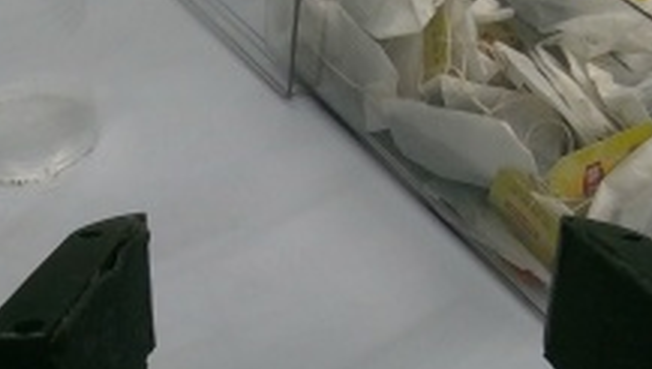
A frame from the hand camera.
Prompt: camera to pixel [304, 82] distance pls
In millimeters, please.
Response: 258 mm

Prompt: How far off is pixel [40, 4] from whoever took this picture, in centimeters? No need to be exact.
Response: 17 cm

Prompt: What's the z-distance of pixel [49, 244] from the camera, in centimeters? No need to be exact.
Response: 20 cm

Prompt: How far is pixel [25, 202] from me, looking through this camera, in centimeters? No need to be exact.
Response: 21 cm

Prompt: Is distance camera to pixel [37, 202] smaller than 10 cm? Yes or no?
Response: no

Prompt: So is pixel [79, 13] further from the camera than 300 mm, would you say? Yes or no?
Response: no

